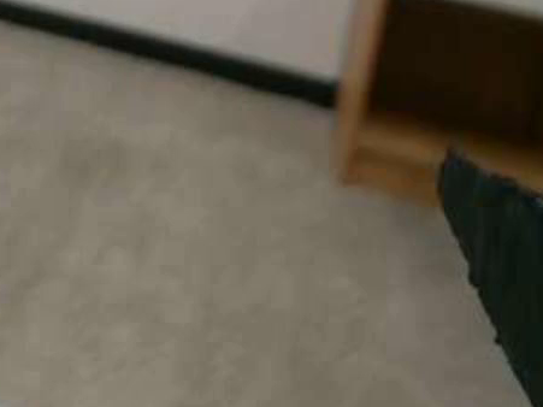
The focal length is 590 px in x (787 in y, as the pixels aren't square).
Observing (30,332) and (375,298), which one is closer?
(30,332)

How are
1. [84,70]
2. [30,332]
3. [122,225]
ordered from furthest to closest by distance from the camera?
[84,70]
[122,225]
[30,332]

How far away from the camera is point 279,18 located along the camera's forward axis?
131.9 centimetres

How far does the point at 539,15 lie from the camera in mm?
983

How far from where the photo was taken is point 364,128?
112.0 cm

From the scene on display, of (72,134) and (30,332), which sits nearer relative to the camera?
(30,332)

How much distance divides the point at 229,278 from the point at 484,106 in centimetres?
71.3

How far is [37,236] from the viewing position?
29.75 inches

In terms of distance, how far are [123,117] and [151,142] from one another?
3.67 inches

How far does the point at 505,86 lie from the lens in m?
1.26

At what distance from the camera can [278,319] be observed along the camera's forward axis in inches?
29.88

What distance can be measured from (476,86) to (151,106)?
0.65 meters

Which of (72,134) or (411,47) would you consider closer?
(72,134)

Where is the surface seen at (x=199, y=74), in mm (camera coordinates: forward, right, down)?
(1365, -171, -229)

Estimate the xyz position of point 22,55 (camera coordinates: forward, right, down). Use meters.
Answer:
(1.221, -0.552, -0.248)

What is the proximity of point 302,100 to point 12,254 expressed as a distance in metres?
0.80

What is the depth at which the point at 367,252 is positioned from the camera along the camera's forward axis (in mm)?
934

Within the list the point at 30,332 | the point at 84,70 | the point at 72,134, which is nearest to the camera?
the point at 30,332

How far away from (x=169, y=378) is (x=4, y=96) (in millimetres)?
652

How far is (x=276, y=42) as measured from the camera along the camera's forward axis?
4.380 feet

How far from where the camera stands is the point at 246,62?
1.35 m

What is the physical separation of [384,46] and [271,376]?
0.74 metres

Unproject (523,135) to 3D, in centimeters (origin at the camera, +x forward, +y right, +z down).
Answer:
(123.9, 47.5, -10.1)
